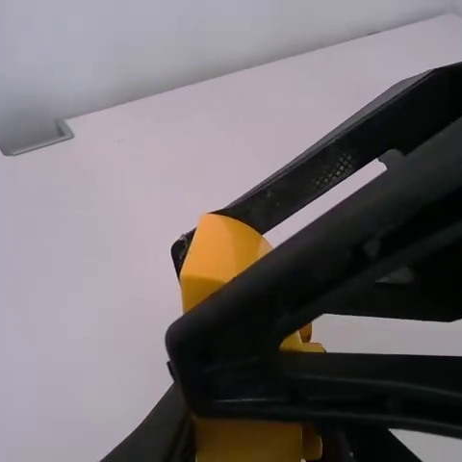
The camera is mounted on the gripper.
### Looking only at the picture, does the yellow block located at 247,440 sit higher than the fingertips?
No.

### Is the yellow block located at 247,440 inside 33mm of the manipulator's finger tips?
yes

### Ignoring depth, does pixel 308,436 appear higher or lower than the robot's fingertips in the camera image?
Lower.

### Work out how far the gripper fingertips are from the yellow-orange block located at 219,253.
Roughly 38mm.

